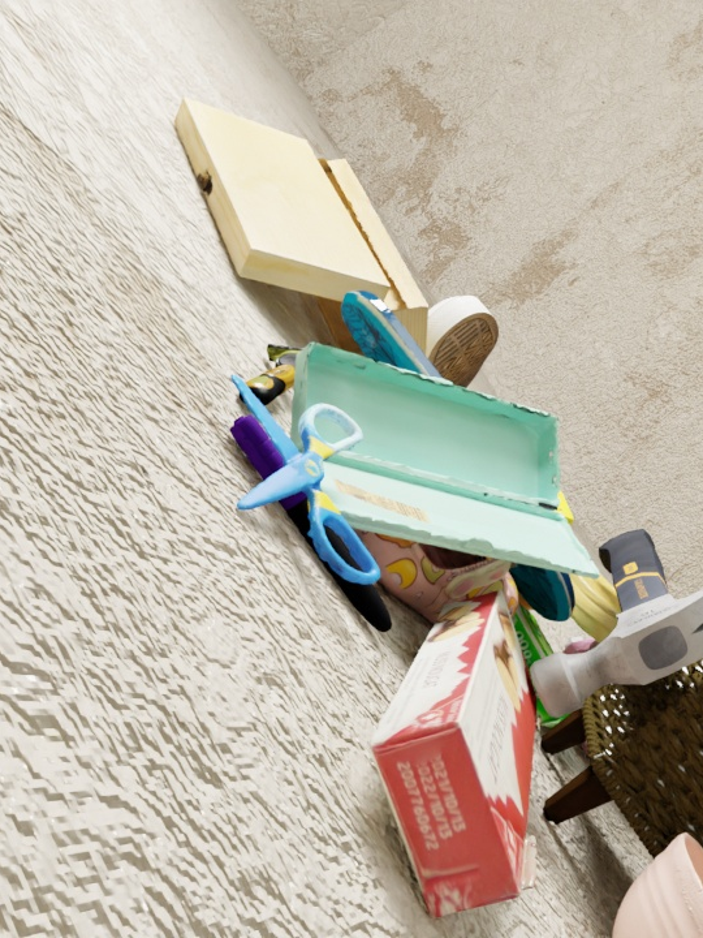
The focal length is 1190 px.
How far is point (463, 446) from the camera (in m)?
0.681
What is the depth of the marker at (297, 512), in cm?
61.1
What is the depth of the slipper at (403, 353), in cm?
86.0
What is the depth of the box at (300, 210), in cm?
101.7
